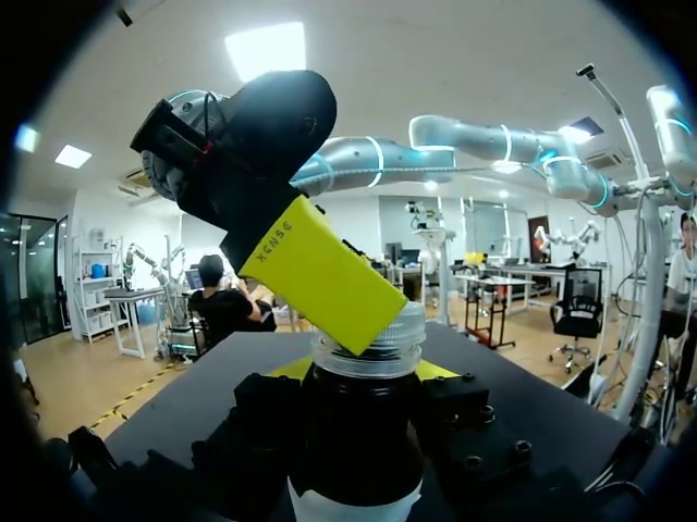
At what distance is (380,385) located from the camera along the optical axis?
7.6 cm

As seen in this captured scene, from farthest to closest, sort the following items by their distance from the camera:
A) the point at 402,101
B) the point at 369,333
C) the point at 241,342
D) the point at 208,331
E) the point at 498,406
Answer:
the point at 402,101 → the point at 208,331 → the point at 241,342 → the point at 498,406 → the point at 369,333

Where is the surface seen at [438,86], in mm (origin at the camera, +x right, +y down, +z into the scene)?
(724, -1648, 1490)

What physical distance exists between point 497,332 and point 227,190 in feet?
9.89

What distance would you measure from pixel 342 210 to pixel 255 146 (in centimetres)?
468.2

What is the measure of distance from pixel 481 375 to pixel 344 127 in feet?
8.91

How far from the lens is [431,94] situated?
1611 millimetres

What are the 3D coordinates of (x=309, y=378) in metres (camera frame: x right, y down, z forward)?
(-0.019, 0.045, 0.085)

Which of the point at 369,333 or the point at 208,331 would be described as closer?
the point at 369,333

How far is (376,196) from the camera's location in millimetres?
4649

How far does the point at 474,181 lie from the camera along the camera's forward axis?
3.86 m

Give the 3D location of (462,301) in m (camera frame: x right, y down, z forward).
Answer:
(2.053, 0.631, 4.180)

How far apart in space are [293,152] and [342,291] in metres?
0.08

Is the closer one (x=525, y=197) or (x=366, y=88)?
(x=366, y=88)

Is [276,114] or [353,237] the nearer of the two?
[276,114]

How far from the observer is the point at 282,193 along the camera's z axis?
61 millimetres

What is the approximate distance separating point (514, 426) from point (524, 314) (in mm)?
4014

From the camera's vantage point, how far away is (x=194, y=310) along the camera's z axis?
4.470 feet

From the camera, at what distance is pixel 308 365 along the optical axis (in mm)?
97

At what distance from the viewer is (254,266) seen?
58 mm

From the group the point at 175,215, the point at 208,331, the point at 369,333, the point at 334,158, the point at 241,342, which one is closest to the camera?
the point at 369,333

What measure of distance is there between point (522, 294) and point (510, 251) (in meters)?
0.93

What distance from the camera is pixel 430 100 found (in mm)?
1711
